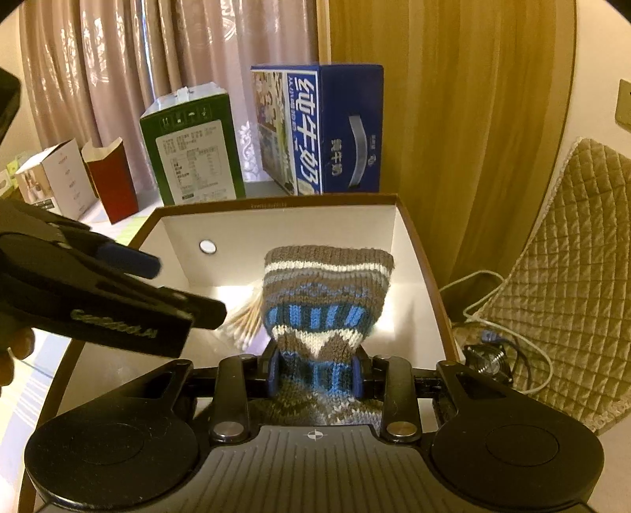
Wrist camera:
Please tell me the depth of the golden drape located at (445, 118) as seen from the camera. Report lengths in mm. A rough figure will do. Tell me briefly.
The depth is 441mm.

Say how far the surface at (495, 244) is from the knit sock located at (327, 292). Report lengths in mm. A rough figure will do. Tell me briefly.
Just about 667mm.

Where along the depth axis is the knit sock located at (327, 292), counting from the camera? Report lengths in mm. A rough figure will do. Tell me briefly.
I'd estimate 134mm.

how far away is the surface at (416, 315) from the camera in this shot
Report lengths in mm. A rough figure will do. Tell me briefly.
Roughly 212mm.

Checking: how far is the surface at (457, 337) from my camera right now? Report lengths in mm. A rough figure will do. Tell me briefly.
It's about 644mm away.

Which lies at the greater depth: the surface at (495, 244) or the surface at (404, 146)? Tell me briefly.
It would be the surface at (495, 244).

